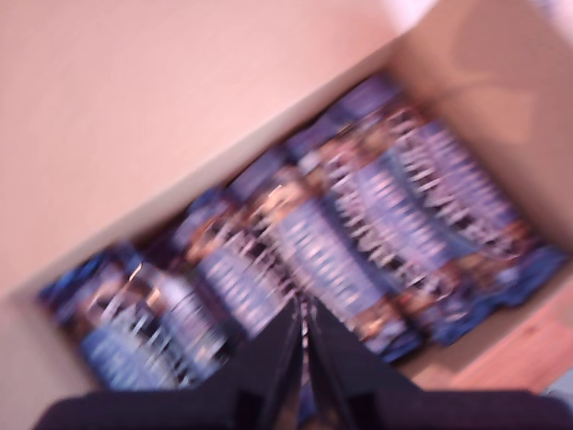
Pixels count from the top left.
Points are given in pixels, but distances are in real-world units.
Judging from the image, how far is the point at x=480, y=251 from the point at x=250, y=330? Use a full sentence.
Between the point at x=480, y=251 and the point at x=250, y=330, the distance is 12.5 cm.
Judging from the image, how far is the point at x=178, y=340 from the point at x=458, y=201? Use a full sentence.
Between the point at x=178, y=340 and the point at x=458, y=201, the distance is 15.8 cm.
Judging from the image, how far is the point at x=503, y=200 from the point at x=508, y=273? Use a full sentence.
Between the point at x=503, y=200 and the point at x=508, y=273, the distance is 3.7 cm.
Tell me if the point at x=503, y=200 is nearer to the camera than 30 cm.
Yes.
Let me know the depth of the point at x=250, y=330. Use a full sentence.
In camera coordinates, the point at x=250, y=330 has a depth of 21.8 cm.
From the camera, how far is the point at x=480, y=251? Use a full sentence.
Judging by eye, the point at x=480, y=251 is 21.1 cm from the camera.
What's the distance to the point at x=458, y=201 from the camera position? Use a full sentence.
Measured from the camera, the point at x=458, y=201 is 21.2 cm away.
